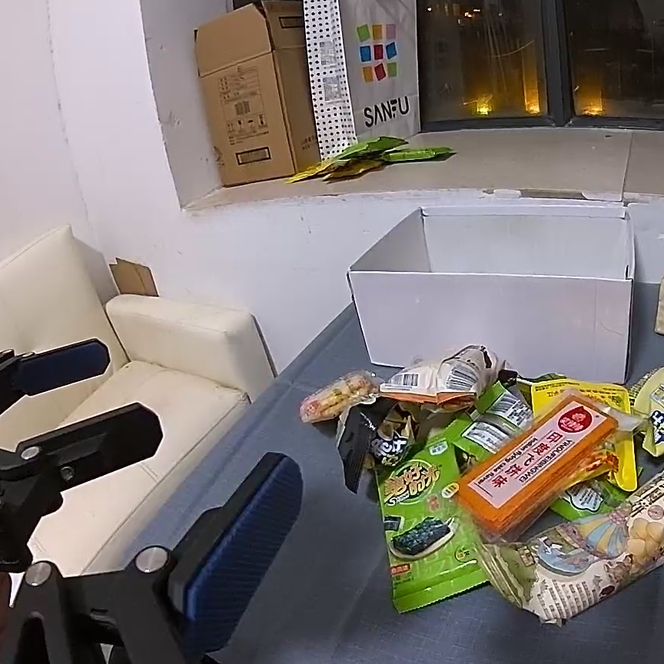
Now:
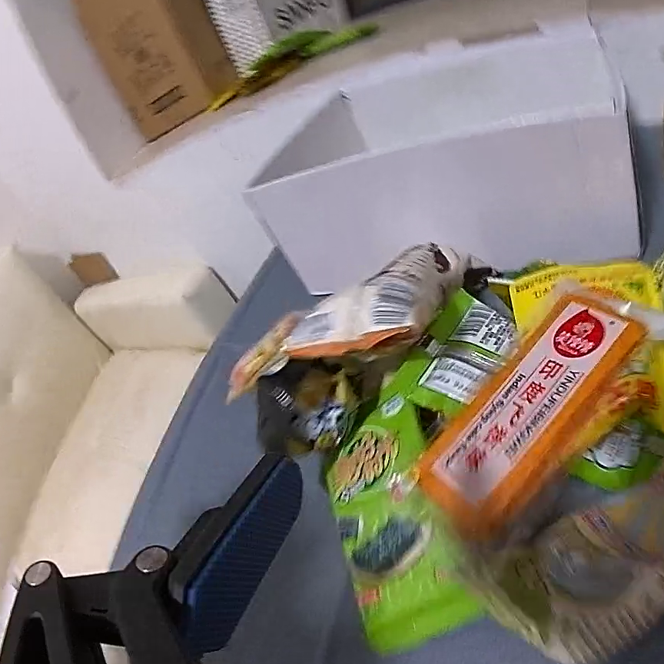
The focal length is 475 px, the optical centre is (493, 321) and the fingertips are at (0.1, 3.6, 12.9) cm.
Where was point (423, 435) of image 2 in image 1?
[459, 469]
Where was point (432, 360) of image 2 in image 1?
[473, 423]
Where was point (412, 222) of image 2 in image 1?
[464, 327]
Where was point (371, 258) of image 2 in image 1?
[429, 350]
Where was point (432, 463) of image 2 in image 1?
[468, 481]
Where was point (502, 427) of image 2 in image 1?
[519, 466]
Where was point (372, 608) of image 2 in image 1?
[402, 576]
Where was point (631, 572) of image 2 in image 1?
[588, 561]
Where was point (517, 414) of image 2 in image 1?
[529, 459]
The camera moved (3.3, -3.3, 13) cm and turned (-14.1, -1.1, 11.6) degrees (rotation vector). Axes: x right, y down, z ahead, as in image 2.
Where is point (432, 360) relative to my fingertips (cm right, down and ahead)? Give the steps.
Match in image 1: (473, 423)
Lens distortion: small
With the camera's turn undone = (473, 423) rotated by (14.1, 1.1, -11.6) degrees = (491, 306)
Disparity in x = 491 - 432 = 59 px
Pixels from centre = 491 - 493 = -2 px
Depth = (focal length * move right - pixels from centre * move ahead) / disparity = (475 * 3.3 - (-2) * 13) / 59 = (1567.5 - (-26)) / 59 = 1593.5 / 59 = 27.0 cm
Right of the camera = (x - centre x) * depth / focal length = (432 - 493) * 27.0 / 475 = -3.5 cm
Down from the camera = (y - centre y) * depth / focal length = (360 - 321) * 27.0 / 475 = 2.2 cm
Offset = (right, down, depth) - fingertips = (-3.5, 2.2, 27.0) - (0.1, 3.6, 12.9) = (-3.6, -1.4, 14.1) cm
Would closing now pinch that exact spot? no
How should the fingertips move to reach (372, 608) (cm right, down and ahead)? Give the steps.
Match in image 1: (402, 576)
Lens distortion: significant, but it mostly cancels in the depth
With the camera's turn undone = (402, 576) rotated by (14.1, 1.1, -11.6) degrees = (456, 451)
Disparity in y = 451 - 608 = -157 px
Pixels from centre = 451 - 321 = 130 px
Depth = (focal length * move down - pixels from centre * move ahead) / disparity = (475 * (-3.3) - 130 * 13) / (-157) = (-1567.5 - 1690) / (-157) = -3257.5 / (-157) = 20.7 cm
Right of the camera ≈ -6.3 cm
Down from the camera ≈ 14.8 cm
Offset = (right, down, depth) - fingertips = (-6.3, 14.8, 20.7) - (0.1, 3.6, 12.9) = (-6.4, 11.2, 7.8) cm
Would closing now pinch that exact spot? no
